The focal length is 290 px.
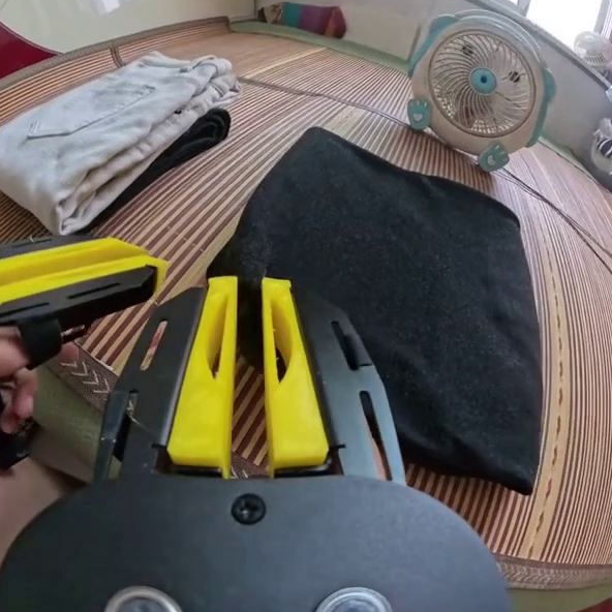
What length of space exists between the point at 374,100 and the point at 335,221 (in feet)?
1.732

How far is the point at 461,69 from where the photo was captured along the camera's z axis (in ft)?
1.362

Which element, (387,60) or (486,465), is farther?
(387,60)

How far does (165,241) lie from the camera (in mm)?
275

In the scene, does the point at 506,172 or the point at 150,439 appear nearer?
the point at 150,439

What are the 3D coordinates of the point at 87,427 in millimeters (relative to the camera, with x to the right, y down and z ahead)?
(-195, 116, 204)

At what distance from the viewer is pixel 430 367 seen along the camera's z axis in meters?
0.239

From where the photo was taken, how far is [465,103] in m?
0.453

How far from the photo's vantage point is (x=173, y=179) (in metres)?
0.325

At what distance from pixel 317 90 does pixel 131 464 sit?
0.773 m

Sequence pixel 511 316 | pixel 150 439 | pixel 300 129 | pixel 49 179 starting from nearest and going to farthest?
1. pixel 150 439
2. pixel 49 179
3. pixel 511 316
4. pixel 300 129

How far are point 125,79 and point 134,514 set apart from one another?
49.6 cm

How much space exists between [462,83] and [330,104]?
11.14 inches

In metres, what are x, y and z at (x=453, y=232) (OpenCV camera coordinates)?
(0.183, -0.087, 0.329)

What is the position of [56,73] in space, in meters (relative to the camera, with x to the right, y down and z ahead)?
(-0.670, -0.653, 0.439)

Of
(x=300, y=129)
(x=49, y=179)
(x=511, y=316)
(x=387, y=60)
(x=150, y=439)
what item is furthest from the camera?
(x=387, y=60)

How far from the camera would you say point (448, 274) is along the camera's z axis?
29.5 centimetres

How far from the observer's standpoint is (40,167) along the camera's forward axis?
0.600 ft

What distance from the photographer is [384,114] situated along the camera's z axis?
0.557 meters

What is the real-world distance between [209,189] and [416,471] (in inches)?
14.56

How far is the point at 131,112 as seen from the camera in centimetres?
23.1

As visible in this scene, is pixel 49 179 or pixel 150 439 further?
pixel 49 179

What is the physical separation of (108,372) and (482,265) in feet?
1.320
